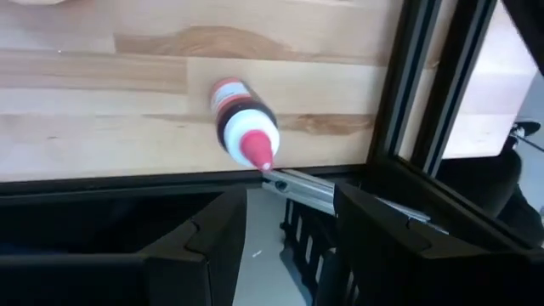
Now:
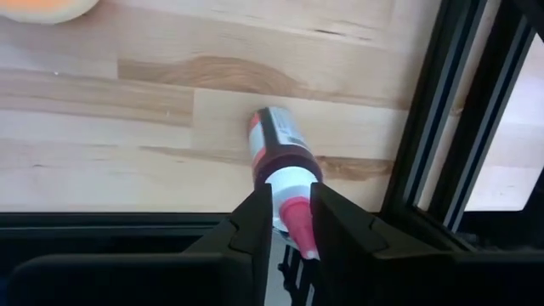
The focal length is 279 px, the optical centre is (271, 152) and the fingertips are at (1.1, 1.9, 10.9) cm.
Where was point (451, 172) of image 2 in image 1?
[429, 123]
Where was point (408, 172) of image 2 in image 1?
[388, 126]
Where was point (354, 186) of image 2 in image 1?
[340, 140]
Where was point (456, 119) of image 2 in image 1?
[433, 72]
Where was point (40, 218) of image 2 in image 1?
[60, 183]
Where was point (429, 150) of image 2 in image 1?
[406, 105]
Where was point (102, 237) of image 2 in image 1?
[118, 198]
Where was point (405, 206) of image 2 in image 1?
[386, 156]
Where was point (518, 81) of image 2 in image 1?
[488, 33]
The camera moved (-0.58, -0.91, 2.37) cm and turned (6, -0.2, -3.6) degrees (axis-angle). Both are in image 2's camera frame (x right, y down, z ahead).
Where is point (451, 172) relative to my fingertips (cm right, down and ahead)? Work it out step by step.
Same point in image 1: (429, 123)
Lens distortion: small
Corrected for the turn = (429, 123) rotated by (-6, 0.2, 3.6) degrees = (430, 162)
Parallax in x = 430 - 451 = -21 px
Pixels from centre = 430 - 271 = 159 px
Depth = (focal length * move right - pixels from centre * move ahead) / parallax = (279 * (-0.58) - 159 * 2.37) / (-21) = (-161.82 - 376.83) / (-21) = -538.65 / (-21) = 25.6 cm
Right of the camera ≈ 16.8 cm
Down from the camera ≈ 1.9 cm
From the fingertips = (right, down, depth) - fingertips = (16.8, 1.9, 25.6) - (1.1, 1.9, 10.9) = (15.7, 0.0, 14.7) cm
Between the fingers? no
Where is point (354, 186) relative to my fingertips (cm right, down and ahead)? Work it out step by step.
Same point in image 1: (340, 140)
Lens distortion: small
Corrected for the turn = (340, 140) rotated by (-6, 0.2, 3.6) degrees = (341, 174)
Parallax in x = 341 - 354 = -13 px
Pixels from centre = 341 - 271 = 70 px
Depth = (focal length * move right - pixels from centre * move ahead) / parallax = (279 * (-0.58) - 70 * 2.37) / (-13) = (-161.82 - 165.9) / (-13) = -327.72 / (-13) = 25.2 cm
Right of the camera = (x - centre x) * depth / focal length = (354 - 271) * 25.2 / 279 = 7.5 cm
Down from the camera = (y - centre y) * depth / focal length = (186 - 152) * 25.2 / 279 = 3.1 cm
From the fingertips = (right, down, depth) - fingertips = (7.5, 3.1, 25.2) - (1.1, 1.9, 10.9) = (6.4, 1.2, 14.3) cm
Between the fingers? no
